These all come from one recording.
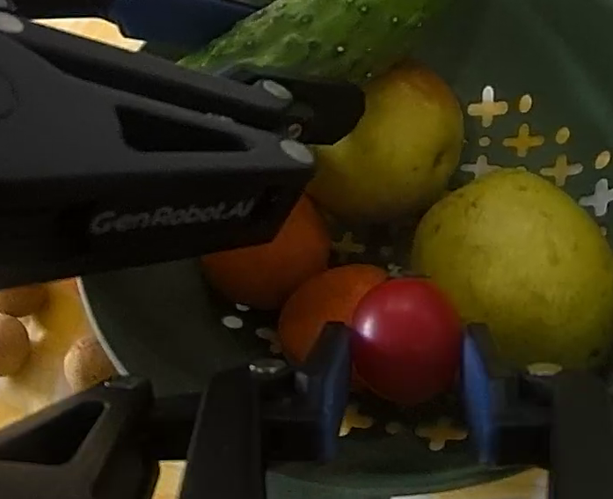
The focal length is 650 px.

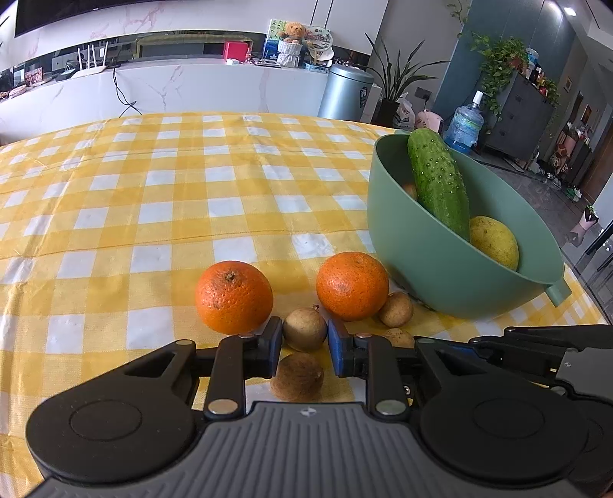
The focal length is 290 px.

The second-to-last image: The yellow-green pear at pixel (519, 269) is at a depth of 16.5 centimeters.
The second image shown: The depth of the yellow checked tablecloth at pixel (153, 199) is 23.0 centimeters.
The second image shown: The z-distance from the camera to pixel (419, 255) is 17.2 centimeters.
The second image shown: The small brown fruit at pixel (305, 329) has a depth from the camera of 14.5 centimeters.
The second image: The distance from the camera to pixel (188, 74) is 119.7 centimeters.
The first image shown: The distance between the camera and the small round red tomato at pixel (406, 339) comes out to 13.7 centimeters.
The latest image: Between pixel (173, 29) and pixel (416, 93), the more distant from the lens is pixel (416, 93).
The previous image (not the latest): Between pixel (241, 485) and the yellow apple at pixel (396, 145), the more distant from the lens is the yellow apple at pixel (396, 145).
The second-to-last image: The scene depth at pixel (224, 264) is 21.9 centimeters.
